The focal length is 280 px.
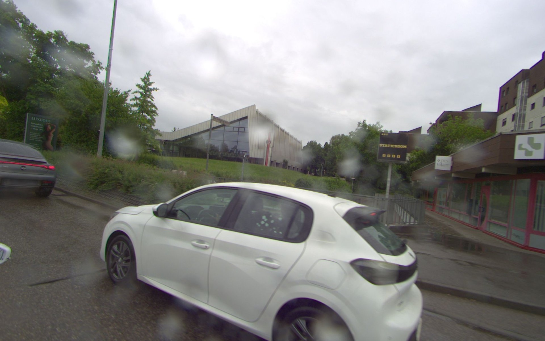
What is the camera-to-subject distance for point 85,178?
10271 millimetres

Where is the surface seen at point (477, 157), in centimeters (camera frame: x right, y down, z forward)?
(915, -90, 1255)

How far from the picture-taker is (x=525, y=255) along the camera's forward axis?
29.7ft

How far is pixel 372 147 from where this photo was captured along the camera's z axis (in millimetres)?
41873

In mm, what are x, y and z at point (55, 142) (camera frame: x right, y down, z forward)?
(-12564, -1951, 16118)

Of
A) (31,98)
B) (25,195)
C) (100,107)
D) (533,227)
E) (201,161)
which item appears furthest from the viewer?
(201,161)

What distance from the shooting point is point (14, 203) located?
7097 mm

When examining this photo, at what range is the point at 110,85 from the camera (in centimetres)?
1482

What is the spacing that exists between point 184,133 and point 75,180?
203 ft

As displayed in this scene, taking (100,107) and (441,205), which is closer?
(100,107)

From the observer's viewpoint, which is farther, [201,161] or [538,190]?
[201,161]

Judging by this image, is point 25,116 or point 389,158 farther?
point 25,116

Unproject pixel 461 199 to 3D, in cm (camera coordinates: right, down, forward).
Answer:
(1282, 140, 1916)

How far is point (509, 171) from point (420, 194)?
27.4 metres

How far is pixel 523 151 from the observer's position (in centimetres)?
949

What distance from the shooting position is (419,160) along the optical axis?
36108 mm

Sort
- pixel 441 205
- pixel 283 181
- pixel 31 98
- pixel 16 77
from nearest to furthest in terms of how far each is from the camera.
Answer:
pixel 31 98
pixel 16 77
pixel 441 205
pixel 283 181

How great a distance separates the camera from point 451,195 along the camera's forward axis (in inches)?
831

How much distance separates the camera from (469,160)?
13.7m

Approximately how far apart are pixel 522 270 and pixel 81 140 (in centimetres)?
1801

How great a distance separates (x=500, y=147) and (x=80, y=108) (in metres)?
18.1

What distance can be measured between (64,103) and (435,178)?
88.6 ft

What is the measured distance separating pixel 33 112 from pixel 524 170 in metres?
26.1
